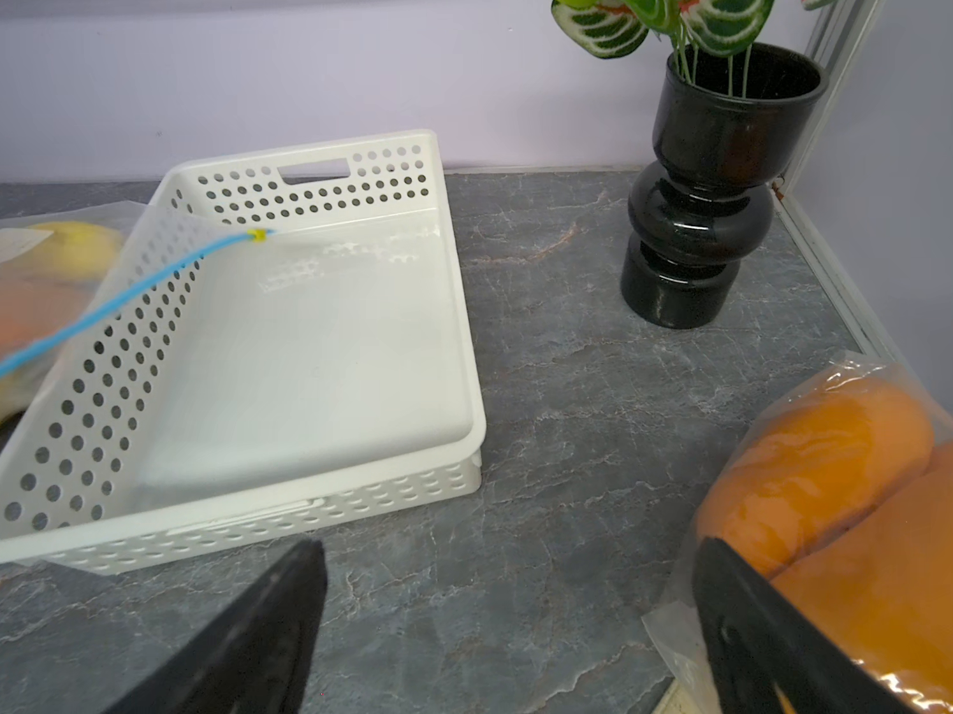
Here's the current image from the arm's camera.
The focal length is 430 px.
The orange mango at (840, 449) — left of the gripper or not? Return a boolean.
false
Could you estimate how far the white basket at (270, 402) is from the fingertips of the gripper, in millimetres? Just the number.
299
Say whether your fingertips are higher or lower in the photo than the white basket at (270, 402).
lower
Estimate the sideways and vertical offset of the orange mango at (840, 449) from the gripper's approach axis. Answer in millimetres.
right by 171, down by 65
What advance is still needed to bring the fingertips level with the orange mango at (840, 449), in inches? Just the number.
4.3
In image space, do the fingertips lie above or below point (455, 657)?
above
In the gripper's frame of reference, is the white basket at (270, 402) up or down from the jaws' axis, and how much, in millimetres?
down by 110
